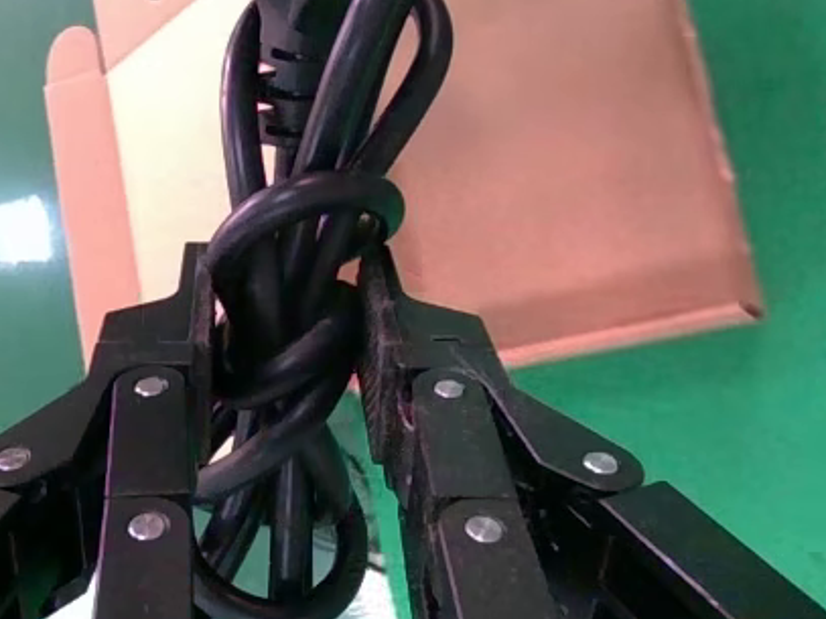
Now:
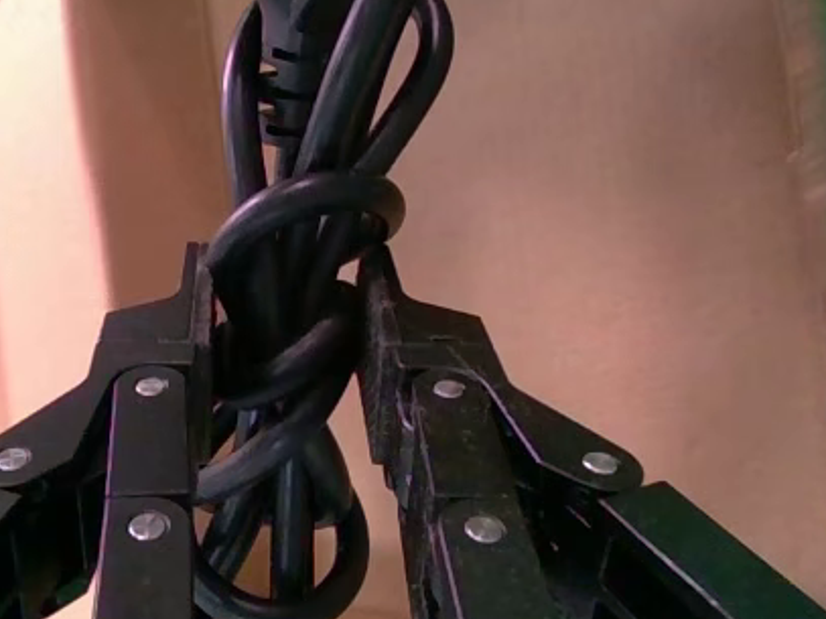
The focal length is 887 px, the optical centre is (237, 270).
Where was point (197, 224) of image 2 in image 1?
hidden
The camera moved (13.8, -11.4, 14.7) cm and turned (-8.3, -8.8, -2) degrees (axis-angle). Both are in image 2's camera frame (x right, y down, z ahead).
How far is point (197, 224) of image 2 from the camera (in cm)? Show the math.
Match in image 1: hidden, so can't triangulate
Estimated depth ~ 31.6 cm
